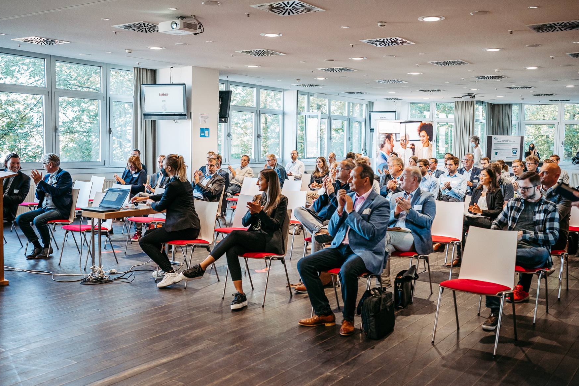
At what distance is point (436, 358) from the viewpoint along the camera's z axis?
3.78m

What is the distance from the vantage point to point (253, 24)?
22.9 ft

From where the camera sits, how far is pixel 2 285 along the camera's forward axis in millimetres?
5494

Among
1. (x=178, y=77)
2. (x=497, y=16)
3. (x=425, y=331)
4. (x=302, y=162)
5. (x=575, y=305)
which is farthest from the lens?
(x=302, y=162)

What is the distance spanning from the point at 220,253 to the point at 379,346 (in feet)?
5.93

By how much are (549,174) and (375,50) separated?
169 inches

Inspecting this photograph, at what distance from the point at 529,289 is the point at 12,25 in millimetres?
7537

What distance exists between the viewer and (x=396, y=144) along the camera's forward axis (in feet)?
53.2

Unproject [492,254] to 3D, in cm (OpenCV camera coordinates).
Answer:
(161, 49, 414)

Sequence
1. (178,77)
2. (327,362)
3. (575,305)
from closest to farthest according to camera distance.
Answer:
(327,362), (575,305), (178,77)

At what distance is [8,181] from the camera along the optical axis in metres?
7.72

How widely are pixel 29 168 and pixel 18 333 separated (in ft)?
22.0

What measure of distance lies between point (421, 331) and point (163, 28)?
4839 mm

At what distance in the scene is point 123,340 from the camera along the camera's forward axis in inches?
157

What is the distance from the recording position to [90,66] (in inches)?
435

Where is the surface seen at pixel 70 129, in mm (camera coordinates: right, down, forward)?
(-4521, -1312, 10762)

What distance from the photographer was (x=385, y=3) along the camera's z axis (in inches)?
225

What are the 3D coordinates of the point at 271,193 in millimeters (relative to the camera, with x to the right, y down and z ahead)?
(-180, 8, 5077)

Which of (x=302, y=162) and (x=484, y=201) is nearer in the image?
(x=484, y=201)

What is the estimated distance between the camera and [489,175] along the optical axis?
22.0 ft

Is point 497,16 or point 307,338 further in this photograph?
point 497,16

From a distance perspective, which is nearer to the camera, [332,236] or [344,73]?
[332,236]

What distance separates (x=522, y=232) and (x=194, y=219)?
322 cm
